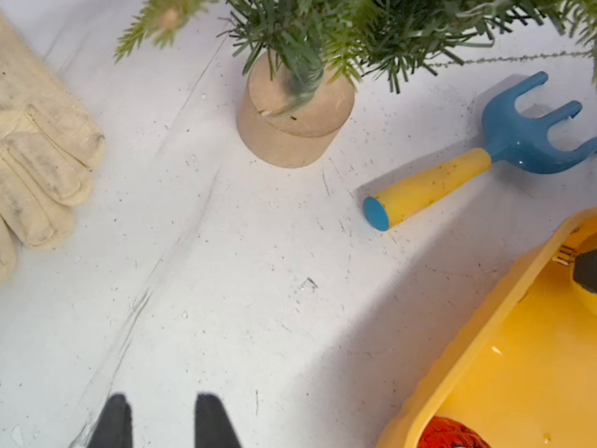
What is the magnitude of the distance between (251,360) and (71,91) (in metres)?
0.24

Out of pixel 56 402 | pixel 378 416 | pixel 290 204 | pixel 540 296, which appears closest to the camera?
pixel 56 402

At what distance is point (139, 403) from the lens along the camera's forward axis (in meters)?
0.29

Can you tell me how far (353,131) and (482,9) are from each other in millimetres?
228

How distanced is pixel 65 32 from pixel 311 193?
0.809ft

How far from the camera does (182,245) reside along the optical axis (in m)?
0.33

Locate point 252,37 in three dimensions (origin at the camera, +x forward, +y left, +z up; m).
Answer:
(0.171, 0.018, 0.066)

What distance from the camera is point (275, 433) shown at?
1.032ft

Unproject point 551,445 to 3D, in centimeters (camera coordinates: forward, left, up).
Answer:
(36.2, -14.7, -12.5)

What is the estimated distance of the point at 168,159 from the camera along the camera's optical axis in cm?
34.7

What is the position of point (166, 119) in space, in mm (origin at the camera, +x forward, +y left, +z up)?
(357, 106, 79)

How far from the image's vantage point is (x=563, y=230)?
349 millimetres

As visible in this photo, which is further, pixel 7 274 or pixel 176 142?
pixel 176 142

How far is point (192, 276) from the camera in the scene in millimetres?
327

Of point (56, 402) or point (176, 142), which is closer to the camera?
point (56, 402)

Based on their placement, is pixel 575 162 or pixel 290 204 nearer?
pixel 290 204

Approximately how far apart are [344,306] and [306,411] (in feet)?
0.23

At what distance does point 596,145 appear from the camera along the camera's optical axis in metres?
0.43

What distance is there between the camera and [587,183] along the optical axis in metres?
0.44

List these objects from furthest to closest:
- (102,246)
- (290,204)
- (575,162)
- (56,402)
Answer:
1. (575,162)
2. (290,204)
3. (102,246)
4. (56,402)

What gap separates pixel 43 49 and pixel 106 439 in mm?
366

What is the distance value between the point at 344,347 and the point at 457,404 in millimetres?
75

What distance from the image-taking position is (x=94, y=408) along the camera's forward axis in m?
0.29
